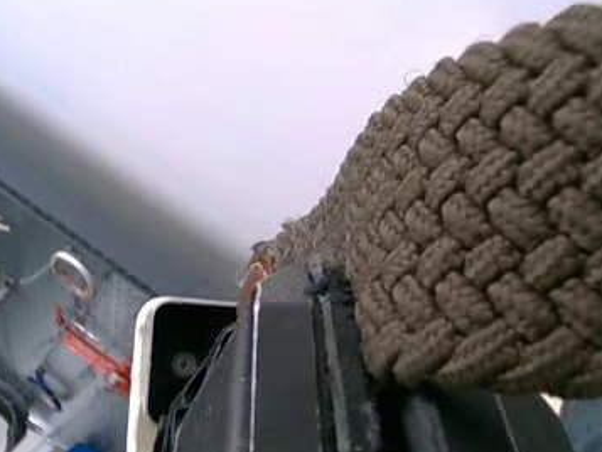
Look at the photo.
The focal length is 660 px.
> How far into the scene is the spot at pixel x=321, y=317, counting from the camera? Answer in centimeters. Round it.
7
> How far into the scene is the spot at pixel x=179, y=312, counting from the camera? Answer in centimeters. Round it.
22
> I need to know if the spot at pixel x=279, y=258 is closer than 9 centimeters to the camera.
No.
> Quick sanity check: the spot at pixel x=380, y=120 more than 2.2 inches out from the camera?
Yes.
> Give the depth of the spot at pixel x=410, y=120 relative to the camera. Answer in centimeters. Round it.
7
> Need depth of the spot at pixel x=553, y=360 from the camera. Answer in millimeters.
60
